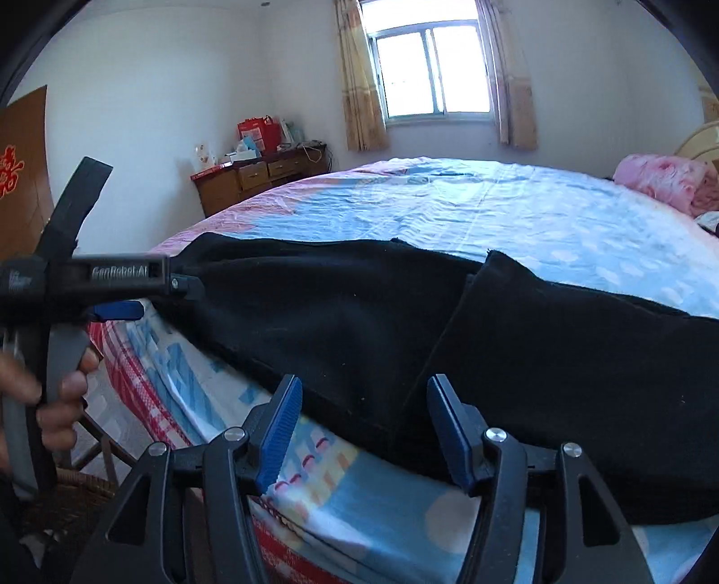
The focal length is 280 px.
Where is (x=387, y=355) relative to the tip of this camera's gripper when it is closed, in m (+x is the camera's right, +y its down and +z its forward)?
(0.013, -0.011, 0.020)

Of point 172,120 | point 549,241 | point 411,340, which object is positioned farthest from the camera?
point 172,120

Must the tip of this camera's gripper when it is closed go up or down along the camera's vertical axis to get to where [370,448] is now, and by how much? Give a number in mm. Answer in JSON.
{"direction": "down", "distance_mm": 30}

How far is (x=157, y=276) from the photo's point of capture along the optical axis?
0.431 feet

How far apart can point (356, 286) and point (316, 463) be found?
12.5 cm

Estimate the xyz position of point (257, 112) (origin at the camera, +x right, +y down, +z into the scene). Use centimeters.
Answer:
(-104.5, -196.1, 209.2)

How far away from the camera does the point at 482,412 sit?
0.106 m

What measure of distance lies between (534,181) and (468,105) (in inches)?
69.53

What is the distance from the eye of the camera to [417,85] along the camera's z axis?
178.2 centimetres

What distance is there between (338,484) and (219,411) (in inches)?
3.31

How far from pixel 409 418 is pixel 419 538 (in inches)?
2.22

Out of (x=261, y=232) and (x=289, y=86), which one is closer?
(x=261, y=232)

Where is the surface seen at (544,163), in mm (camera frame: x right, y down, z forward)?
(1429, -1145, 1589)

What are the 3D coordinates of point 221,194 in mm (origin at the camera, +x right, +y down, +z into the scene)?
(-1042, -855, 1734)

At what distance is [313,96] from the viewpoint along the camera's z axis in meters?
2.112

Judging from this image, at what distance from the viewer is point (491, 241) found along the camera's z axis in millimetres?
280

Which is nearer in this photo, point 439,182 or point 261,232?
point 261,232

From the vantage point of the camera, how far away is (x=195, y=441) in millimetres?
122

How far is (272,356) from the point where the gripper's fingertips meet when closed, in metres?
0.063

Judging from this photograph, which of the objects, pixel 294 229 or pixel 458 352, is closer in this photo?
pixel 458 352

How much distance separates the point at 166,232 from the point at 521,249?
2.276m

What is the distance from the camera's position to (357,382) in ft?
0.457

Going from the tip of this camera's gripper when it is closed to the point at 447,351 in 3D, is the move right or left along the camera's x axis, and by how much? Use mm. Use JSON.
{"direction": "right", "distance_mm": 38}

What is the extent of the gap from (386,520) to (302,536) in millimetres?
37

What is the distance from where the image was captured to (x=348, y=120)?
2.040 m

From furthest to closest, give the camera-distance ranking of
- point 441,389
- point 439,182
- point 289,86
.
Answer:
1. point 289,86
2. point 439,182
3. point 441,389

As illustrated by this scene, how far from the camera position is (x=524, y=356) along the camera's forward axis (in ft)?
0.379
